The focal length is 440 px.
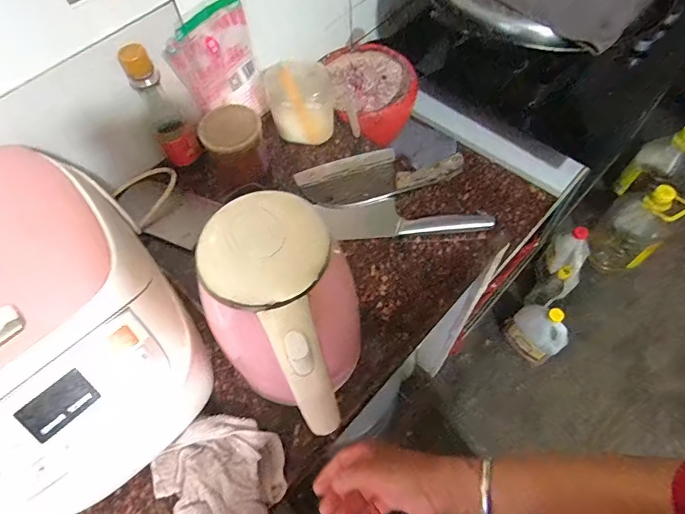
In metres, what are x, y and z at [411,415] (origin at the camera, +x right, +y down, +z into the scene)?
(0.198, 0.452, 1.267)

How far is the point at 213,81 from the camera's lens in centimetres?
66.5

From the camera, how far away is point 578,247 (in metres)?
1.23

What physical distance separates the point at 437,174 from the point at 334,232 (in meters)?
0.41

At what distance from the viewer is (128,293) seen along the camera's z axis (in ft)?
1.30

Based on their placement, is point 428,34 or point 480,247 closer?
point 480,247

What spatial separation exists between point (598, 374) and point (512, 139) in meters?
0.85

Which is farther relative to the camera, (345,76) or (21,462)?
(345,76)

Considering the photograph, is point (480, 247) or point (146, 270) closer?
point (146, 270)

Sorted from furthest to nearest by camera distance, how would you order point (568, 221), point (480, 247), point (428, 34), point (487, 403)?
1. point (568, 221)
2. point (487, 403)
3. point (428, 34)
4. point (480, 247)

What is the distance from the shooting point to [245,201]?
1.189 feet

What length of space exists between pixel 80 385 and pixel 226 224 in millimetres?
183

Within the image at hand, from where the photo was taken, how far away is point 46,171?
443mm

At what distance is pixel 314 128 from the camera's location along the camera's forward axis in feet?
2.27

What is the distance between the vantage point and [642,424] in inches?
50.19

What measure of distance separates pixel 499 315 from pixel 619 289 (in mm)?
432

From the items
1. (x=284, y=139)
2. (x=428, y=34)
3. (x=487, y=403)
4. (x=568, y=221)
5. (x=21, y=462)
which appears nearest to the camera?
(x=21, y=462)

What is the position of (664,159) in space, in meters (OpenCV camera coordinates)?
(1.084, -0.328, 1.491)

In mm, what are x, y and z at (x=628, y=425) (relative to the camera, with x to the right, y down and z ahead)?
(838, 494, 1300)

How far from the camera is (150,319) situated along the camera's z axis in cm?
40.2

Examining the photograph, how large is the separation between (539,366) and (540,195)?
2.001ft

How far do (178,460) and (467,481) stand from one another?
30.4 centimetres

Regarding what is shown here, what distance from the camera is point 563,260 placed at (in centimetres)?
126.9
